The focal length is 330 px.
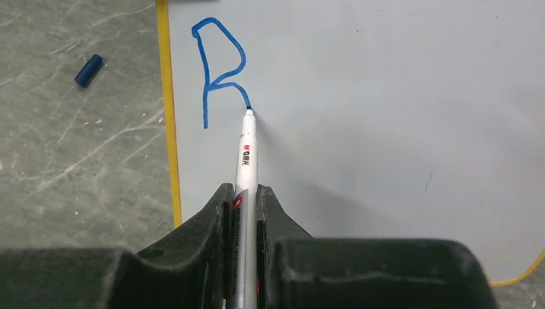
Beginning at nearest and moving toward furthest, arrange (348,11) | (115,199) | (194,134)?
(348,11) → (194,134) → (115,199)

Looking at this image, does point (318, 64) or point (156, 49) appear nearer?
point (318, 64)

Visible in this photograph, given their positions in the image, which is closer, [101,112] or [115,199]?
[115,199]

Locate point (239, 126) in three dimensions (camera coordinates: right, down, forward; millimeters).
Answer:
(-22, -18, 216)

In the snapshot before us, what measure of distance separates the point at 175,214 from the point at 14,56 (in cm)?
30.1

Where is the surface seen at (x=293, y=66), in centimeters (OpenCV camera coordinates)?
(1.3, -5.2, 19.7)

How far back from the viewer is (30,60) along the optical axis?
37.2cm

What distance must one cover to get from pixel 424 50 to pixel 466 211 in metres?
0.156

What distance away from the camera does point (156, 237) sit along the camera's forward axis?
33.7 centimetres

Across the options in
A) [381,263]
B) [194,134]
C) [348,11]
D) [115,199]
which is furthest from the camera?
[115,199]

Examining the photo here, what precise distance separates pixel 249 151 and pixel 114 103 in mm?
273

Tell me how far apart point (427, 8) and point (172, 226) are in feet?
0.965

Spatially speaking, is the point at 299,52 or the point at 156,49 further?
the point at 156,49

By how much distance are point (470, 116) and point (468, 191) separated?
2.83 inches

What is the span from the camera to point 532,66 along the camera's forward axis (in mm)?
212

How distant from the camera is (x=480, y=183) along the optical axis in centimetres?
26.6

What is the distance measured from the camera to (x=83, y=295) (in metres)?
0.032

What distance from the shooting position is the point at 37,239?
1.043ft

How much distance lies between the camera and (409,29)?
0.190m

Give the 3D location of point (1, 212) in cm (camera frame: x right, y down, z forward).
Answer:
(-27.3, 5.9, 31.9)

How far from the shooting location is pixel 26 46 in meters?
0.376

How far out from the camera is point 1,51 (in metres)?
0.369

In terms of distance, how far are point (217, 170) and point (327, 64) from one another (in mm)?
103
